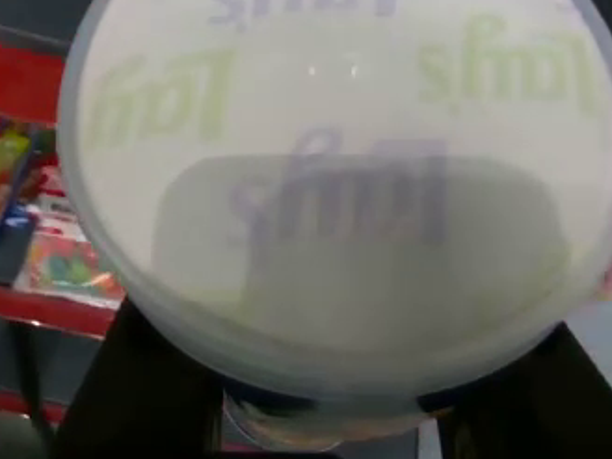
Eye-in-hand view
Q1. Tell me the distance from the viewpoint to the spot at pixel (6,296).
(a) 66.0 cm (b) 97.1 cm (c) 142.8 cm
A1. a

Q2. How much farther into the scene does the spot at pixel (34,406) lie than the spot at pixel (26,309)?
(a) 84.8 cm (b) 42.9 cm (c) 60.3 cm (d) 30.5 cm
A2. d

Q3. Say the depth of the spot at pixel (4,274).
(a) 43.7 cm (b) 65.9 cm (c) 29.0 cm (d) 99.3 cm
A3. b

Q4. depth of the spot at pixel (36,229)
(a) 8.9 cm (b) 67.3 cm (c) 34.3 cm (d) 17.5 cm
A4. b

